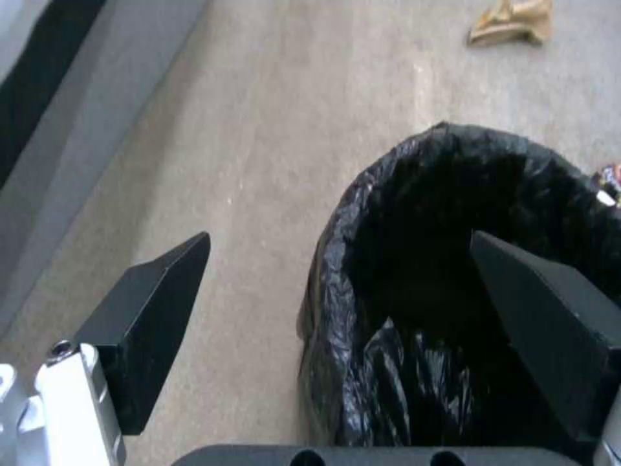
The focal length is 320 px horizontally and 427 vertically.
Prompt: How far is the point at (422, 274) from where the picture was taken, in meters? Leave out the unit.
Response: 0.389

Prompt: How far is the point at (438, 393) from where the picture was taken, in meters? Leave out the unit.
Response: 0.434

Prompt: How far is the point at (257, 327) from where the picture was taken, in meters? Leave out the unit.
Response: 0.467

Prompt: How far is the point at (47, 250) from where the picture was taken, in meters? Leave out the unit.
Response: 0.477

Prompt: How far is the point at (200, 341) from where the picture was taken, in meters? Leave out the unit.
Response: 0.455

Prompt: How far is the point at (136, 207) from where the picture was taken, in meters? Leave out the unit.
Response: 0.530

